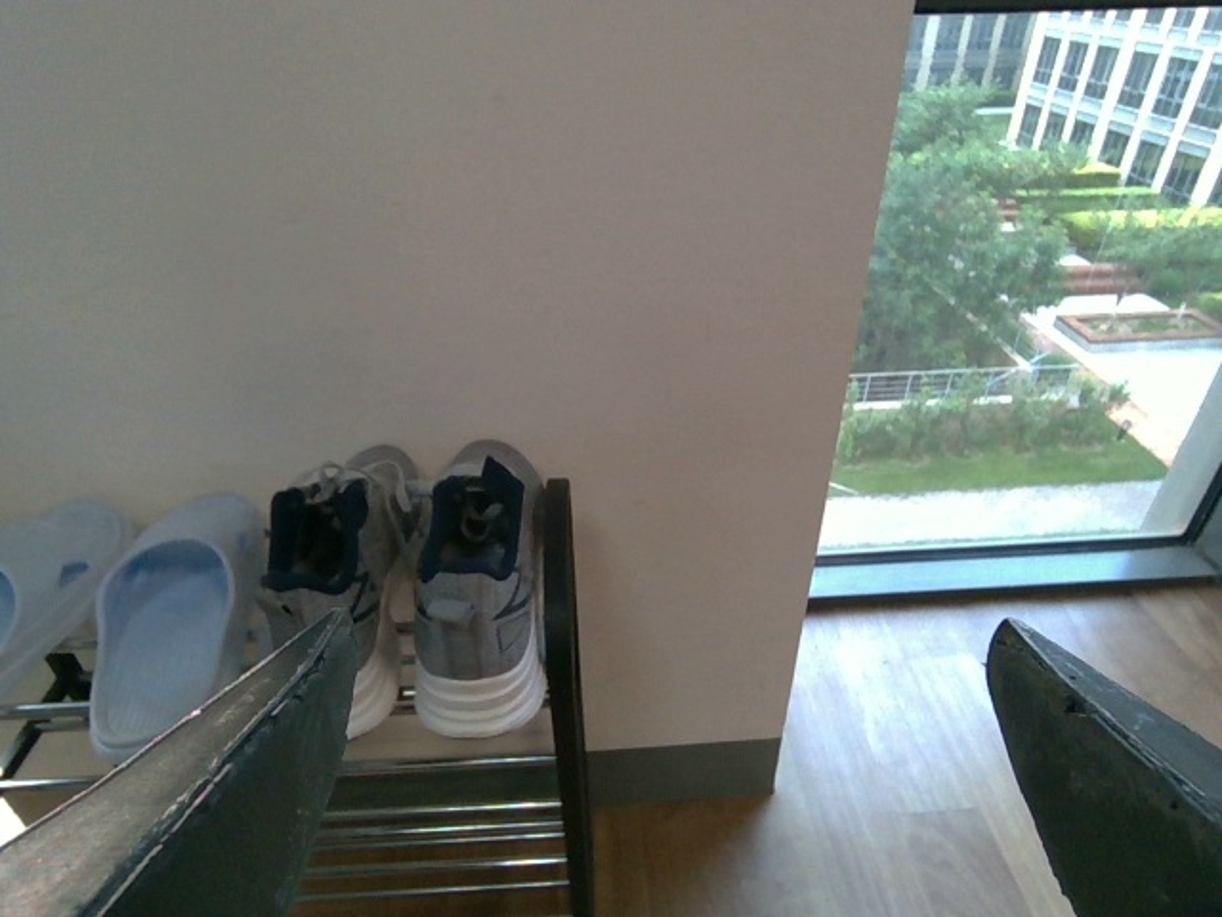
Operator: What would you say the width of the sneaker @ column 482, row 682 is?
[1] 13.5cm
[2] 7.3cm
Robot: [2] 7.3cm
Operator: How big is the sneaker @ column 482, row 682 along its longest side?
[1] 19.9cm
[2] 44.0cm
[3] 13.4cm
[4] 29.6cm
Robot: [1] 19.9cm
